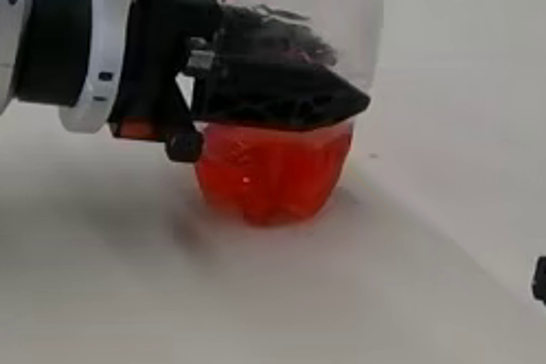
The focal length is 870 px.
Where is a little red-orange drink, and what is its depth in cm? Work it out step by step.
Location: (270, 163)
Edge pixels: (196, 175), (340, 172)
Apparent span = √((340 - 196)² + (175 - 172)²) = 144 px
Real span ≈ 6.1 cm
Distance from the camera = focal length × real span / apparent span = 870 × 6.1 / 144 = 36.9 cm
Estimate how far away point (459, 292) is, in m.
0.339
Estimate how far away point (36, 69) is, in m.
0.304
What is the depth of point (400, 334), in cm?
31.7
